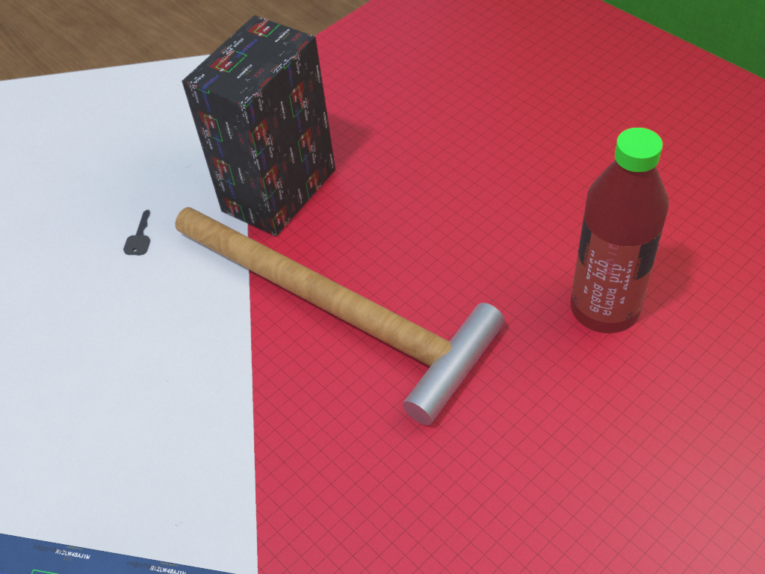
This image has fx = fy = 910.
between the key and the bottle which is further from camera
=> The key
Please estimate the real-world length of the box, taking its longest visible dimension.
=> 6.8 in
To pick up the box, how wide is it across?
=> 4.6 in
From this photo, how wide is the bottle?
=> 2.3 in
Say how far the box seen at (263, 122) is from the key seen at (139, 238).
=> 7.2 in
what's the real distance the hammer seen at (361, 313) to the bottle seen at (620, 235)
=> 8.6 in
